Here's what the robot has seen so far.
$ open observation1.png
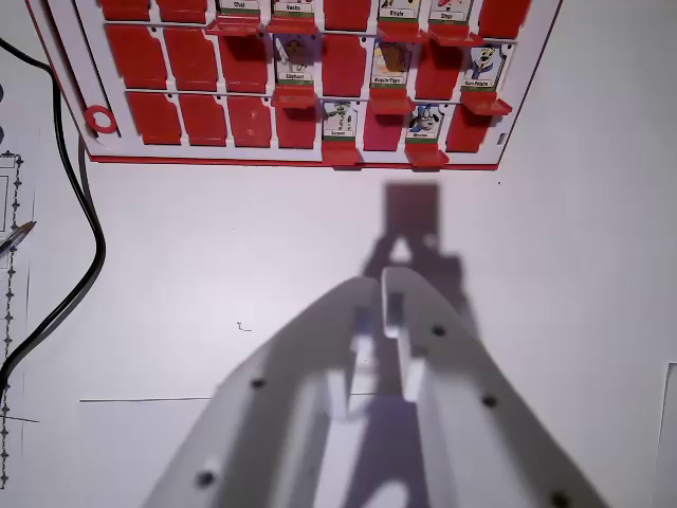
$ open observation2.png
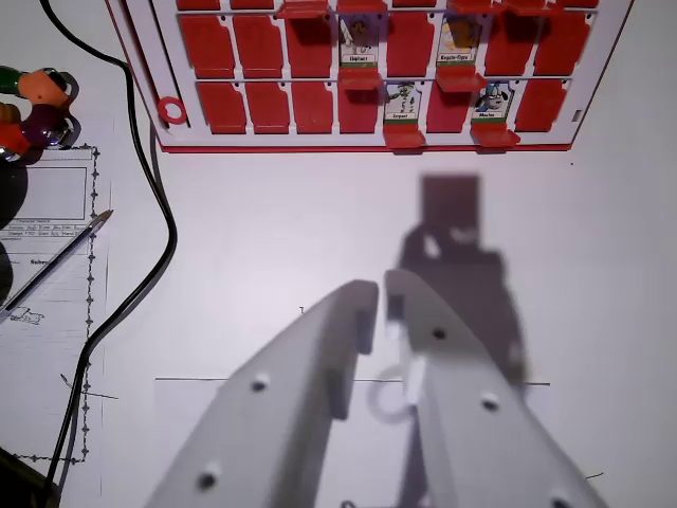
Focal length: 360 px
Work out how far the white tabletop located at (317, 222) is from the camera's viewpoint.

28.1 centimetres

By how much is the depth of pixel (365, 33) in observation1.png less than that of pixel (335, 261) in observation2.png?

5.5 centimetres

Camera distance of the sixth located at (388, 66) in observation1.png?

23.9 centimetres

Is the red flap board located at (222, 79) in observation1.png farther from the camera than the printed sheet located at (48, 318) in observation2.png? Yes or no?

No

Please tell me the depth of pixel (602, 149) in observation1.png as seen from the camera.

30.9 centimetres

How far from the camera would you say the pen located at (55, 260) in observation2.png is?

28.2 centimetres

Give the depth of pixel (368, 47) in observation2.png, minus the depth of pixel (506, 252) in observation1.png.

-6.4 centimetres

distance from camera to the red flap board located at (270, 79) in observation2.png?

24.3 centimetres

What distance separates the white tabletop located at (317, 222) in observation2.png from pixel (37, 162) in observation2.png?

22.6 centimetres

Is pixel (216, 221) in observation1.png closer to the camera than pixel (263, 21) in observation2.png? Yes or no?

No

